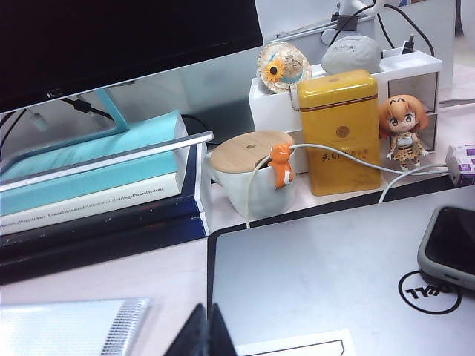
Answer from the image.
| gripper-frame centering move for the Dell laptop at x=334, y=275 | Right 8.1 cm / down 13.0 cm. |
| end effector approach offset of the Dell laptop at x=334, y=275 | 13.1 cm. |
